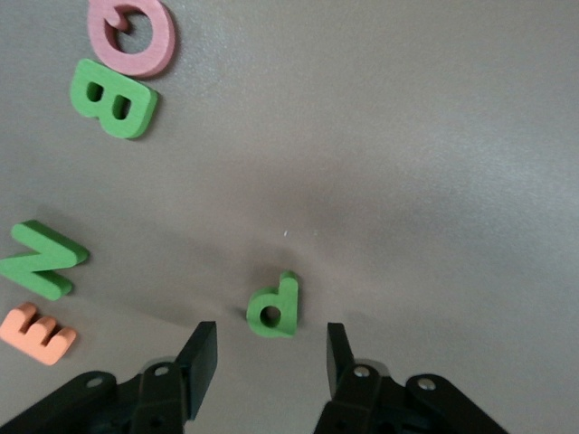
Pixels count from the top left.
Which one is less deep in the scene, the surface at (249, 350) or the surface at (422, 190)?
The surface at (422, 190)
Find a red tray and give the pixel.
I don't see any red tray in this image.
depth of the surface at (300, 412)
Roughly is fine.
20 centimeters
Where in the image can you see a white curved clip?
The camera can't see the white curved clip from here.
